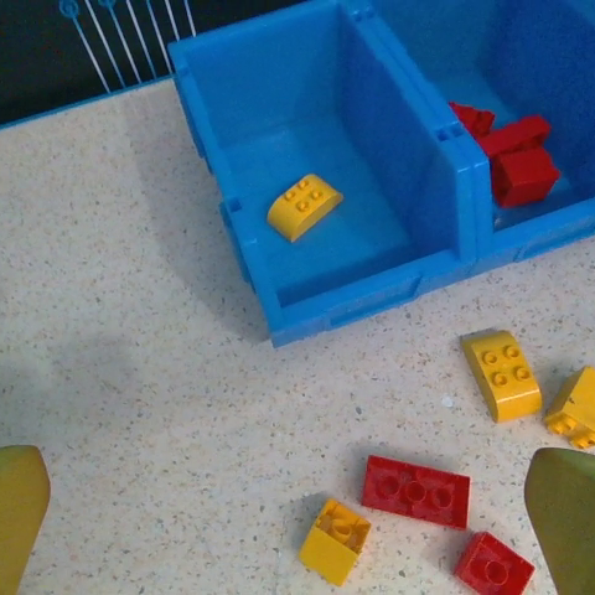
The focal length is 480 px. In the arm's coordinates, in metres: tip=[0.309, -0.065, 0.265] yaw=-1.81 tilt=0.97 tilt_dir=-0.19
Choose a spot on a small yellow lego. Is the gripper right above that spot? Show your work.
Small yellow lego: pixel (339, 533)
Going straight down, the gripper lands at: (309, 530)
Gap right in the picture ≈ 0.018 m
Gap up in the picture ≈ -0.002 m
Picture right, in the arm's axes = (cos(yaw), sin(yaw)) = (cos(-1.81), sin(-1.81)) = (-0.237, -0.972)
Picture up, in the arm's axes = (-sin(yaw), cos(yaw)) = (0.972, -0.237)
Move = gap right · picture right + gap up · picture up = 0.018 · (-0.237, -0.972) + (-0.002) · (0.972, -0.237) = (-0.006, -0.017) m
Target = tip + move = (0.309, -0.065) + (-0.006, -0.017) = (0.303, -0.082) m
Length of the move = √((-0.006)² + (-0.017)²) = 0.018 m
Lined up (within 0.02 m)? 0.018 < 0.02, so yes
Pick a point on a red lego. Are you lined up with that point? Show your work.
Red lego: pixel (402, 489)
Going straight down, the gripper lands at: (309, 530)
Gap right in the picture ≈ 0.060 m
Gap up in the picture ≈ 0.025 m
Picture right, in the arm's axes = (cos(yaw), sin(yaw)) = (cos(-1.81), sin(-1.81)) = (-0.237, -0.972)
Picture up, in the arm's axes = (-sin(yaw), cos(yaw)) = (0.972, -0.237)
Move = gap right · picture right + gap up · picture up = 0.060 · (-0.237, -0.972) + 0.025 · (0.972, -0.237) = (0.010, -0.064) m
Target = tip + move = (0.309, -0.065) + (0.010, -0.064) = (0.319, -0.129) m
Length of the move = √(0.010² + (-0.064)²) = 0.065 m
Lined up (within 0.02 m)? 0.065 ≥ 0.02, so no
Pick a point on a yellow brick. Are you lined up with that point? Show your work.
Yellow brick: pixel (501, 368)
Going straight down, the gripper lands at: (309, 530)
Gap right in the picture ≈ 0.134 m
Gap up in the picture ≈ 0.103 m
Picture right, in the arm's axes = (cos(yaw), sin(yaw)) = (cos(-1.81), sin(-1.81)) = (-0.237, -0.972)
Picture up, in the arm's axes = (-sin(yaw), cos(yaw)) = (0.972, -0.237)
Move = gap right · picture right + gap up · picture up = 0.134 · (-0.237, -0.972) + 0.103 · (0.972, -0.237) = (0.068, -0.155) m
Target = tip + move = (0.309, -0.065) + (0.068, -0.155) = (0.377, -0.220) m
Length of the move = √(0.068² + (-0.155)²) = 0.169 m
Lined up (within 0.02 m)? 0.169 ≥ 0.02, so no
